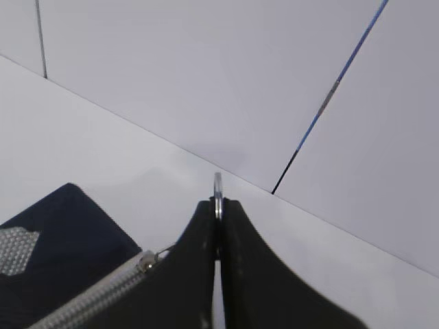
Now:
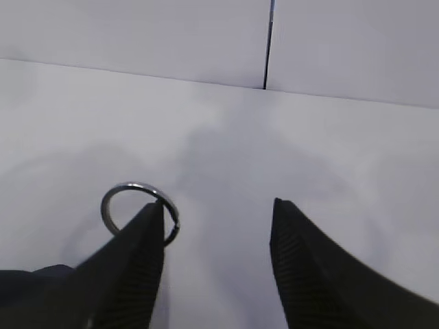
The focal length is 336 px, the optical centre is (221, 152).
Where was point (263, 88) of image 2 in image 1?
[272, 193]
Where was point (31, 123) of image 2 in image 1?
[80, 156]
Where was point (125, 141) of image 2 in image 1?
[152, 198]
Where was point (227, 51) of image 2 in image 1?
[255, 158]
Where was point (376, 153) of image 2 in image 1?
[346, 279]
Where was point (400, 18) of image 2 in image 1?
[389, 186]
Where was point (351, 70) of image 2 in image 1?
[343, 206]
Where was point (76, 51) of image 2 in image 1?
[137, 113]
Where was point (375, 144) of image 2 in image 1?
[347, 271]
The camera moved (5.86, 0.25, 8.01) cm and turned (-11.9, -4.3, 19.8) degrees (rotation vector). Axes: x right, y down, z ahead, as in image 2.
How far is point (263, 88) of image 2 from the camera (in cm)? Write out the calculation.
In image 1: (272, 193)
Lens distortion: small
Without the rotation = (272, 193) rotated by (11.9, 4.3, -19.8) degrees = (297, 100)
Shift in x = 297 - 263 = 34 px
Pixels from centre = 297 - 221 = 76 px
Depth = (focal length × move right - pixels from centre × move ahead) / shift = (336 × 5.86 - 76 × 8.01) / 34 = (1968.96 - 608.76) / 34 = 1360.2 / 34 = 40.0 cm
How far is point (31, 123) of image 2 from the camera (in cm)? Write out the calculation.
In image 1: (80, 156)
Lens distortion: small
Without the rotation = (80, 156) rotated by (11.9, 4.3, -19.8) degrees = (105, 130)
Shift in x = 105 - 31 = 74 px
Pixels from centre = 105 - 221 = -116 px
Depth = (focal length × move right - pixels from centre × move ahead) / shift = (336 × 5.86 - (-116) × 8.01) / 74 = (1968.96 - (-929.16)) / 74 = 2898.12 / 74 = 39.2 cm
